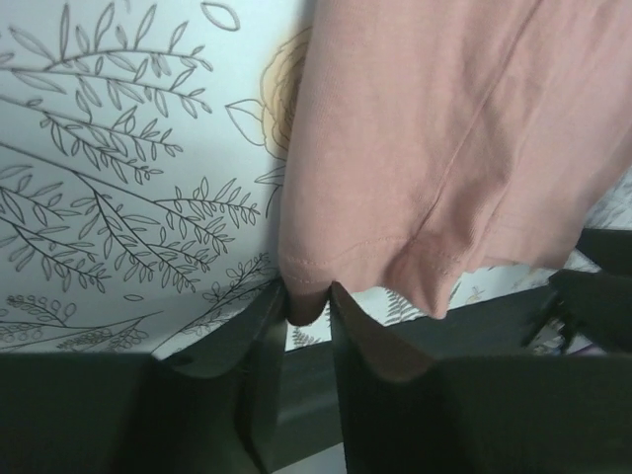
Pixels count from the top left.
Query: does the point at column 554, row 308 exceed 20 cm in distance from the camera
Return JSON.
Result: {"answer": true}
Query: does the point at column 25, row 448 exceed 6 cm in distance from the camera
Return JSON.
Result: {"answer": false}
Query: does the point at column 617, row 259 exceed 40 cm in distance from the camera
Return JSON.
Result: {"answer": false}
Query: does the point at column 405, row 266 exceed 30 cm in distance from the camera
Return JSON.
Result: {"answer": false}
